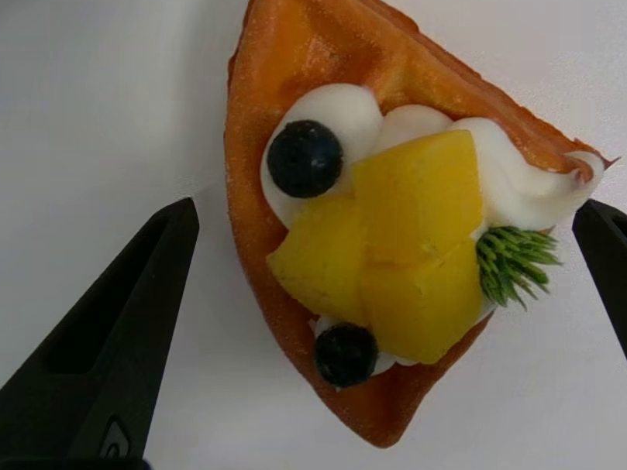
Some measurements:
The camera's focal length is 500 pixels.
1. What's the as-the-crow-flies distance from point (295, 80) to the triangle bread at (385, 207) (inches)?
approx. 1.4 in
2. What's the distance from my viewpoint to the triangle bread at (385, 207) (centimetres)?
approx. 8.4 cm
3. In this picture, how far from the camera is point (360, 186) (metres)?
approx. 0.087 m
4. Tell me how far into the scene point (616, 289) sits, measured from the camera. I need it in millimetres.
approx. 98 mm
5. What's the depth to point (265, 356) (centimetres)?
approx. 15.1 cm
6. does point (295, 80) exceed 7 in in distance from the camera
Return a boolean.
false
